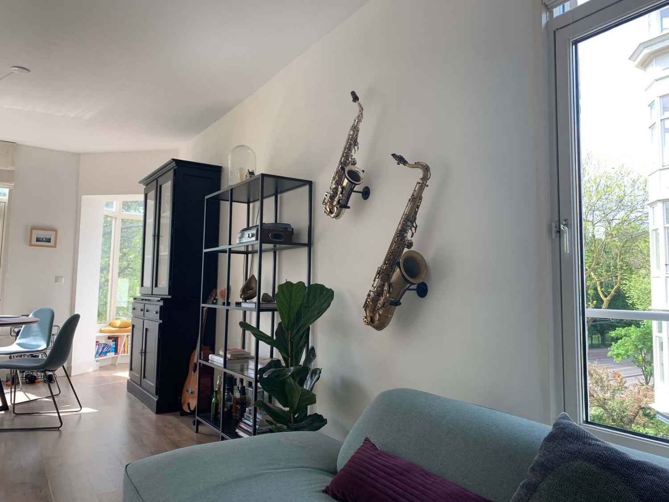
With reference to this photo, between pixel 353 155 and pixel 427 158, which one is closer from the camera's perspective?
pixel 427 158

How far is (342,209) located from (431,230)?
2.26ft

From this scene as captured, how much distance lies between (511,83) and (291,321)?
1638 mm

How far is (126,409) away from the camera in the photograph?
4.29 m

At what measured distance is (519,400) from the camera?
1.86 meters

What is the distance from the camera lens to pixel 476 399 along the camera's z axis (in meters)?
2.03

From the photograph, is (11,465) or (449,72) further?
(11,465)

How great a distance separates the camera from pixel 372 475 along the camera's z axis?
4.83ft

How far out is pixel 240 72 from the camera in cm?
372

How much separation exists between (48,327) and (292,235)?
3.16 meters

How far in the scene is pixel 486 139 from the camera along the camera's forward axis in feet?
6.79

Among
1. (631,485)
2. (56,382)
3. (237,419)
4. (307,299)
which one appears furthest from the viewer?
(56,382)

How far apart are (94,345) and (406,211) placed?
5579 mm

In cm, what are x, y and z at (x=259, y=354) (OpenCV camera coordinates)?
(-59, 82, 375)

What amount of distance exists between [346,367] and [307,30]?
2.19 m

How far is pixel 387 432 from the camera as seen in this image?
67.0 inches

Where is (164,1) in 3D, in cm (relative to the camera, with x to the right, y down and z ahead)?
(-100, -147, 278)

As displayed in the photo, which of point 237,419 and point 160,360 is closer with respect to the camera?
point 237,419

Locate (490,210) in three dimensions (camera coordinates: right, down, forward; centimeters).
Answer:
(67, -17, 203)

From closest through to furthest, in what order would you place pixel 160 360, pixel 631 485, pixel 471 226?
pixel 631 485, pixel 471 226, pixel 160 360

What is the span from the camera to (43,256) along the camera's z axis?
582cm

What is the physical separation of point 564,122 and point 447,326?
38.9 inches

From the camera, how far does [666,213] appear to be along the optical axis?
5.01 ft
